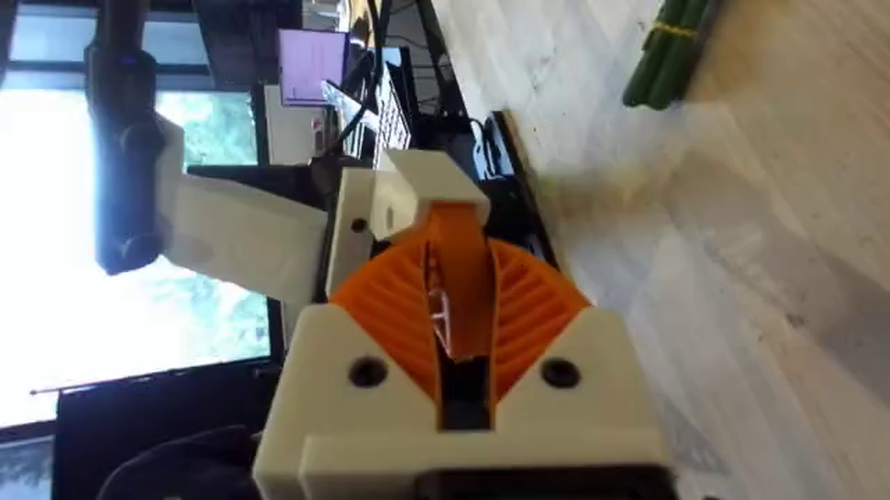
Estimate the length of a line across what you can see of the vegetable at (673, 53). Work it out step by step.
Actual size ~ 3.0 cm
Edge pixels: (645, 42), (697, 63)
Apparent size = sqrt((697 - 645)**2 + (63 - 42)**2) = 56 px
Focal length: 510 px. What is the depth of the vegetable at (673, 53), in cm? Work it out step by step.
Depth = focal length * actual size / apparent size = 510 * 3.0 / 56 = 27.3 cm
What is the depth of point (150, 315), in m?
2.772
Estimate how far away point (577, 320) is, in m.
0.130
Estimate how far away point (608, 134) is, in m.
0.336
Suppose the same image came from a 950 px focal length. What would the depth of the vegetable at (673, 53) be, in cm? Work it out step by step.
Depth = focal length * actual size / apparent size = 950 * 3.0 / 56 = 50.9 cm
